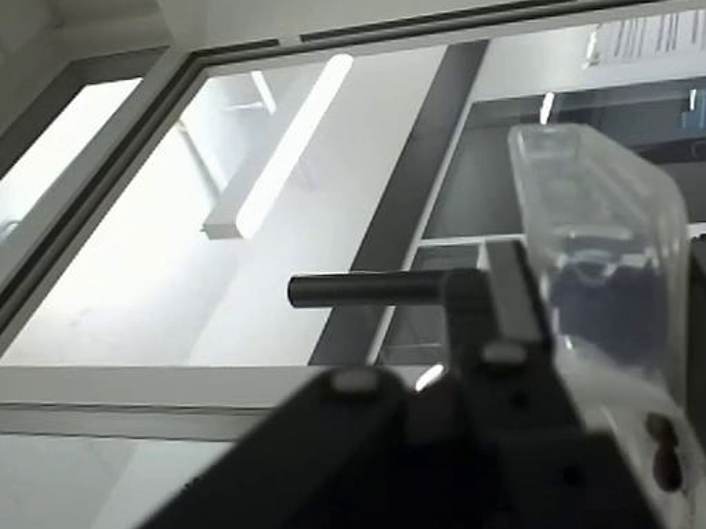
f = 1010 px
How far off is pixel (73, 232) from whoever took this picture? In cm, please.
162.5 cm, roughly.

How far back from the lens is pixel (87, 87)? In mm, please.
1874 mm, roughly.

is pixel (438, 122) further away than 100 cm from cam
yes

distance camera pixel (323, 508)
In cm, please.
Approximately 10.2 cm.

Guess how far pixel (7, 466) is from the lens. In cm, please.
That's 176.0 cm.

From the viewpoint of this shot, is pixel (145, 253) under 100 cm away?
no

